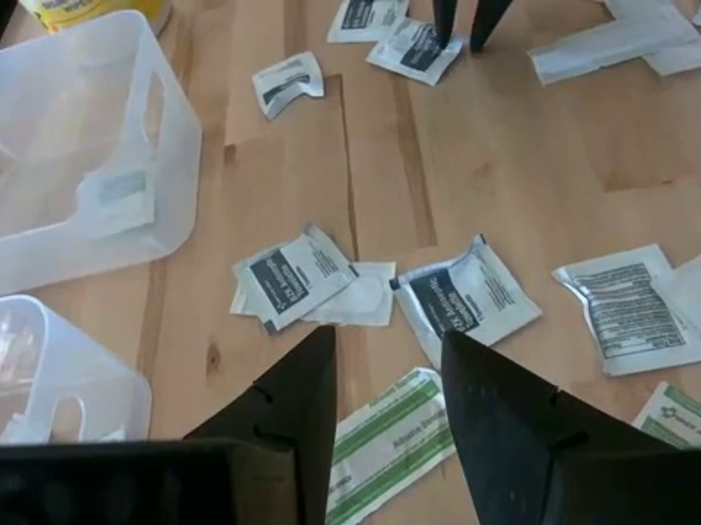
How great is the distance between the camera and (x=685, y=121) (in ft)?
0.827

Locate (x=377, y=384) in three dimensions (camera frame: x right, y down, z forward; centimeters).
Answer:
(1.3, 5.8, 22.5)

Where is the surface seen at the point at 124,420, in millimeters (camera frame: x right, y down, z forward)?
(-115, 81, 239)

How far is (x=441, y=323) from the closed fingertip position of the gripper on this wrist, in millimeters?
125

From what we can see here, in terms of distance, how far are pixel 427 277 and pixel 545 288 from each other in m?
0.057

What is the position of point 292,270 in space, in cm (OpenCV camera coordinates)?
(-3.2, 0.5, 26.5)

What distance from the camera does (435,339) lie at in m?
0.227

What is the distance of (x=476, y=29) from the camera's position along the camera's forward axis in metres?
0.305

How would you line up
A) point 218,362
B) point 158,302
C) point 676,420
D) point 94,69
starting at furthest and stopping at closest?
point 94,69, point 158,302, point 218,362, point 676,420

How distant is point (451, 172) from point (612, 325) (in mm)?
118

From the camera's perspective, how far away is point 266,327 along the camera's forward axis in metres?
0.253

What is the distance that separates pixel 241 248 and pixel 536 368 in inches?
6.91

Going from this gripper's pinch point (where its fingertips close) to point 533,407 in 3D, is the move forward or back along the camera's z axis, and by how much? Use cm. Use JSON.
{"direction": "back", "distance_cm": 4.0}

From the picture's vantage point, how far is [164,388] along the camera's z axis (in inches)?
9.94

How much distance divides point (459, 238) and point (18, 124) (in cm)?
33.9

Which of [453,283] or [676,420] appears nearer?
[676,420]

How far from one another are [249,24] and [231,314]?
0.870 ft

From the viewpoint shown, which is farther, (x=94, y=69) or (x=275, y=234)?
(x=94, y=69)

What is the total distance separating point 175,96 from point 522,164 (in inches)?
8.71

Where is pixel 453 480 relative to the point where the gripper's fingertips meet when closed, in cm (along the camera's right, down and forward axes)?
(3.3, 7.2, 8.9)

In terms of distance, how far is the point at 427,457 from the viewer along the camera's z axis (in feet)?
0.671

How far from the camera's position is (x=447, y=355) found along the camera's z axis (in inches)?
3.94

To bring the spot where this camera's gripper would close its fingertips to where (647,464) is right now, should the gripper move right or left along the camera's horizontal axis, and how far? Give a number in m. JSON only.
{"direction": "right", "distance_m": 0.018}

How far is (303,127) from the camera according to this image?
32.2 centimetres

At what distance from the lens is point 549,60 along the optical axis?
29.6 centimetres

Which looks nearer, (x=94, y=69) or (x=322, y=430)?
(x=322, y=430)

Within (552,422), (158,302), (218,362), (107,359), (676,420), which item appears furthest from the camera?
(158,302)
